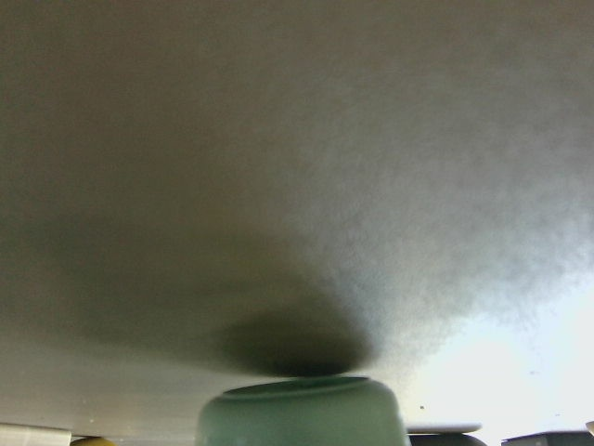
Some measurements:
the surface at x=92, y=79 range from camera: 37 millimetres
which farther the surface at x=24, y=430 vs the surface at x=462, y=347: the surface at x=24, y=430
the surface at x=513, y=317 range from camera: 88 millimetres
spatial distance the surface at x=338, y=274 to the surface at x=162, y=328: 47 millimetres
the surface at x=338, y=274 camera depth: 66 millimetres
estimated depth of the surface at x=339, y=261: 62 millimetres
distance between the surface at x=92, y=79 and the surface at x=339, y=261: 39 millimetres
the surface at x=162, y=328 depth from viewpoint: 93 millimetres
